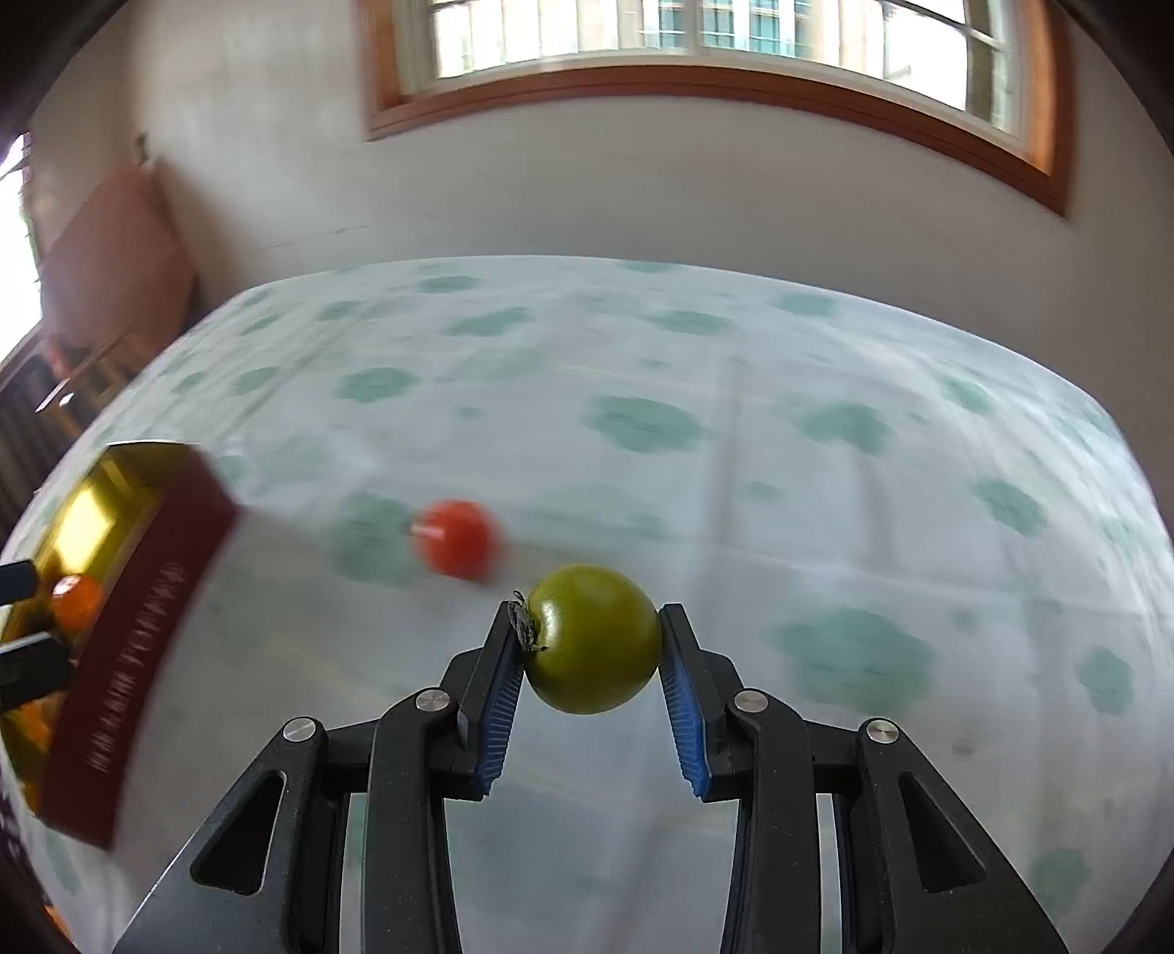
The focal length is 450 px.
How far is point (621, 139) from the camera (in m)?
0.646
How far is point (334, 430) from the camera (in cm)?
25.1
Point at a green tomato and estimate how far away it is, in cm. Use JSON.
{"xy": [596, 643], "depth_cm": 9.5}
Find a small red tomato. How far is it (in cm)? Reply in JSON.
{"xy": [454, 534], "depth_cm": 16.1}
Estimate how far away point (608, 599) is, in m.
0.100
